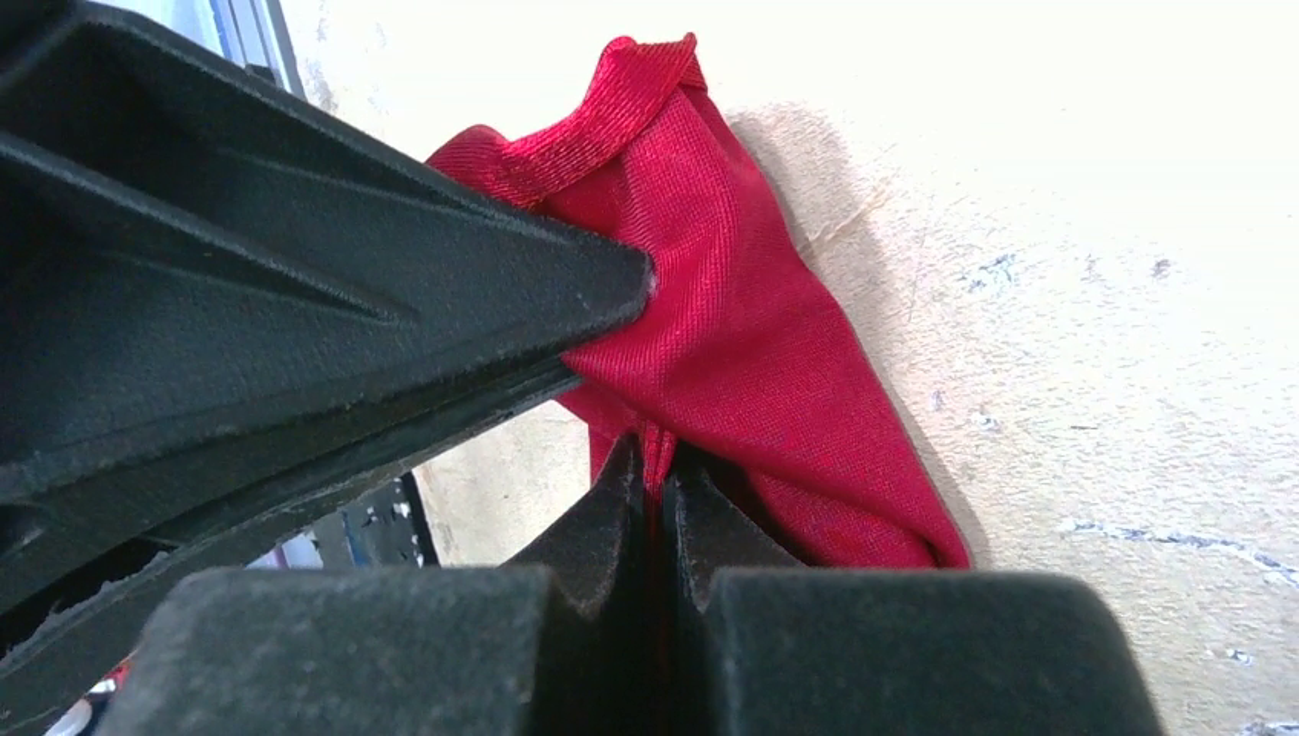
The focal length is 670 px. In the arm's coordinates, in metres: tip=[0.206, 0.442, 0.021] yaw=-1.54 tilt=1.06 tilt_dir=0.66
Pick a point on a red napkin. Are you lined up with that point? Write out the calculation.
Red napkin: pixel (737, 374)
Going straight down, the gripper lands at: (682, 441)
Error right in the image: about 0.043 m
Error up in the image: about 0.022 m
Image right, in the arm's axes = (cos(yaw), sin(yaw)) = (cos(-1.54), sin(-1.54)) = (0.031, -1.000)
Image up, in the arm's axes = (-sin(yaw), cos(yaw)) = (1.000, 0.031)
Move = error right * image right + error up * image up = 0.043 * (0.031, -1.000) + 0.022 * (1.000, 0.031) = (0.023, -0.042) m
Target = tip + move = (0.206, 0.442) + (0.023, -0.042) = (0.229, 0.400) m
Distance to move = sqrt(0.023^2 + (-0.042)^2) = 0.048 m
Lined up (within 0.02 m)? 0.048 >= 0.02, so no
